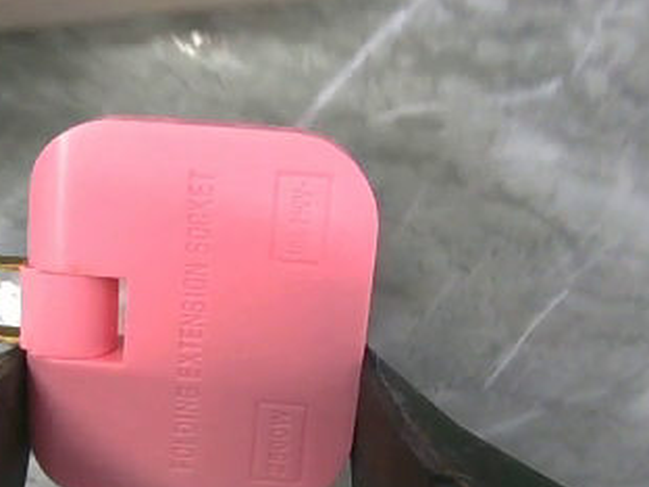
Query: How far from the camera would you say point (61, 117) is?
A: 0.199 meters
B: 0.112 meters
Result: A
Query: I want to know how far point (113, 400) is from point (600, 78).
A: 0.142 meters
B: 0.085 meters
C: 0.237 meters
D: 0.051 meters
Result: A
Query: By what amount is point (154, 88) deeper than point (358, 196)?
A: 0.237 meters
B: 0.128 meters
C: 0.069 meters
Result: C
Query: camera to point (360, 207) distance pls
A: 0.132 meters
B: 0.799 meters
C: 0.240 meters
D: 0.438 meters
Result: A
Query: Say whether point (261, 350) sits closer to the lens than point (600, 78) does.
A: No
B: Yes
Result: B
